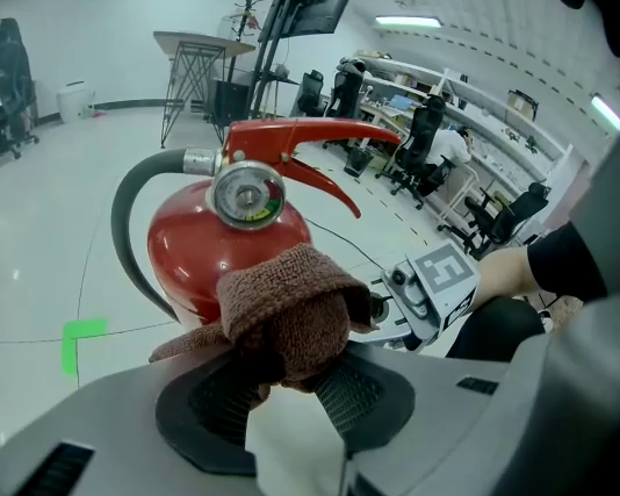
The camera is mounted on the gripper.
Prompt: closer to camera: the spot at pixel column 278, row 99 or the spot at pixel column 417, row 128?
Response: spot at pixel column 417, row 128

Prompt: How far from the camera would you say the spot at pixel column 354, row 152 is (meters)? Number only.
Response: 1.65

Prompt: Are the camera and the spot at pixel column 355, row 107 separated by more than 4 metres? (Y/N)
Response: N

Prompt: What's the range from the camera to the spot at pixel column 273, row 108 (meters)? Number only.
Response: 2.44

Prompt: Compute the depth of the spot at pixel column 214, row 105 in camera coordinates. (in meters) Number only.
Response: 1.49

